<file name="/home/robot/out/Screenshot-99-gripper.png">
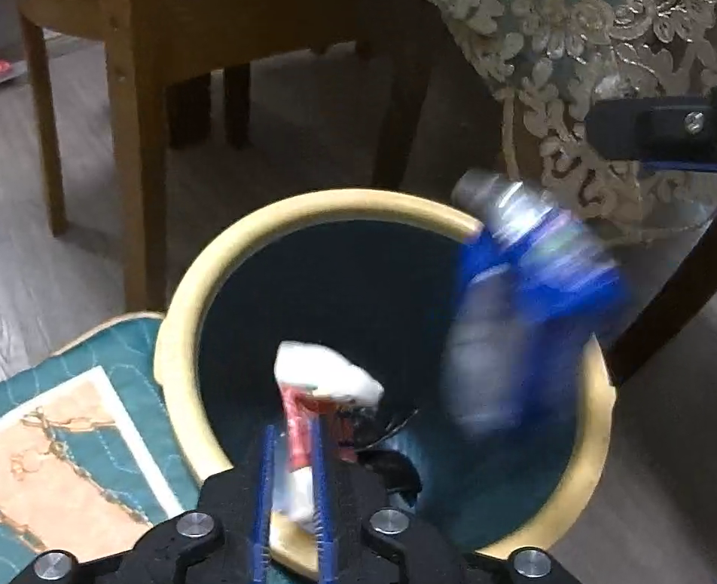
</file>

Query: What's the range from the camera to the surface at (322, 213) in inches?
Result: 12.4in
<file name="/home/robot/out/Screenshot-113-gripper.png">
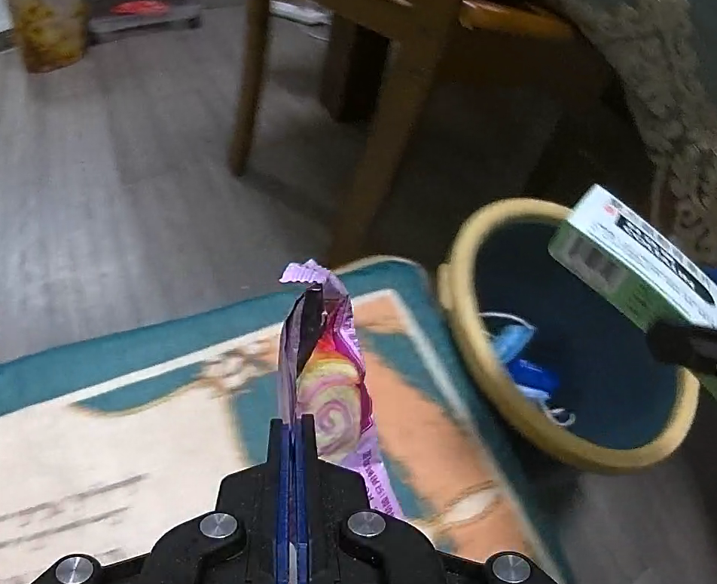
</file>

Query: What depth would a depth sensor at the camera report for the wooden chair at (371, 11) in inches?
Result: 15.1in
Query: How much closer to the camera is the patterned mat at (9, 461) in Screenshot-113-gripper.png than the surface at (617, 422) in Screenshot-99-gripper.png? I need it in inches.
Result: 14.2in
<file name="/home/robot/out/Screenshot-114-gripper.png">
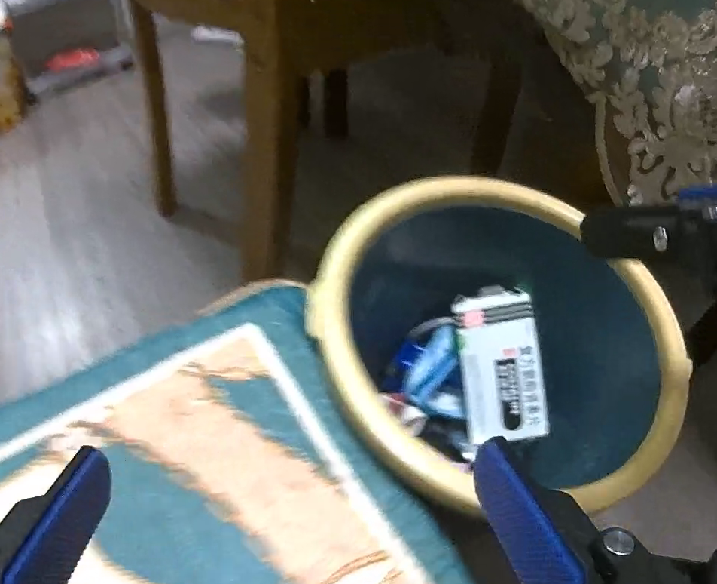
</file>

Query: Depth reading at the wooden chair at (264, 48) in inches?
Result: 12.1in
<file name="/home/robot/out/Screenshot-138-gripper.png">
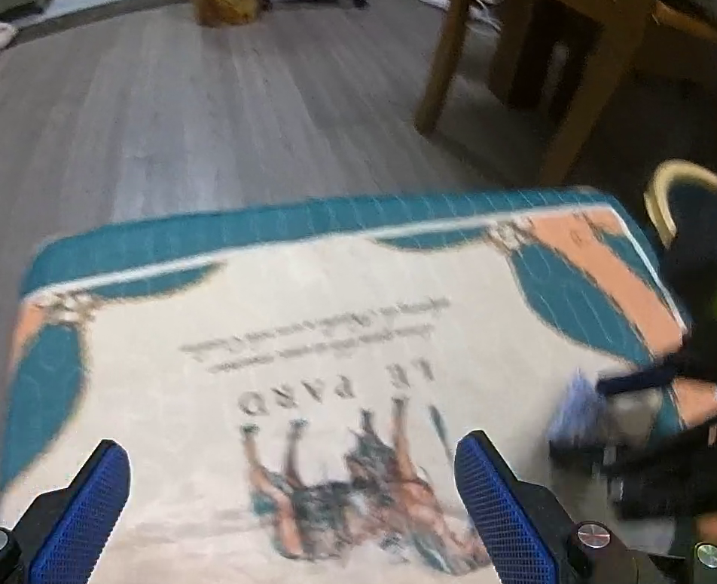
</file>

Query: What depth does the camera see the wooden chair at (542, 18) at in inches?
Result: 31.1in
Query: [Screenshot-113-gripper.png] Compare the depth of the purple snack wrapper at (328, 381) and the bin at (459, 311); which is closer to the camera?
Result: the purple snack wrapper
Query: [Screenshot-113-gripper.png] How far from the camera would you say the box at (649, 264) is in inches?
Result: 6.8in
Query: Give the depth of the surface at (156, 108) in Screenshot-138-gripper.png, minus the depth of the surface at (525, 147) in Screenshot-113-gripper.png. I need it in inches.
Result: -8.7in
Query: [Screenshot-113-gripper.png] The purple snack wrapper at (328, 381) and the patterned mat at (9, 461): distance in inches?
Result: 9.2in
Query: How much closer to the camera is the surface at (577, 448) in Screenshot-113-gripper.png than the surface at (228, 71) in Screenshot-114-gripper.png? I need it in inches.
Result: 33.2in
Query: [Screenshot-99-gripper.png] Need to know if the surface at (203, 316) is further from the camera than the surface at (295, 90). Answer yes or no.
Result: no
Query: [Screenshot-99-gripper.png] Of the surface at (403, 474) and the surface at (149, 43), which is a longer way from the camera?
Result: the surface at (403, 474)
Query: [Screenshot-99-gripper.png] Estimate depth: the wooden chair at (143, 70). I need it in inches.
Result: 10.3in
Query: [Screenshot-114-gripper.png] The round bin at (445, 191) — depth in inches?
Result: 13.9in
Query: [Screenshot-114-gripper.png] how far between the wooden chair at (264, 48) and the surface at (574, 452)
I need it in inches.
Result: 16.3in
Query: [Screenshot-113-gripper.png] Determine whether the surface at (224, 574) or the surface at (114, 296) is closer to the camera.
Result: the surface at (224, 574)
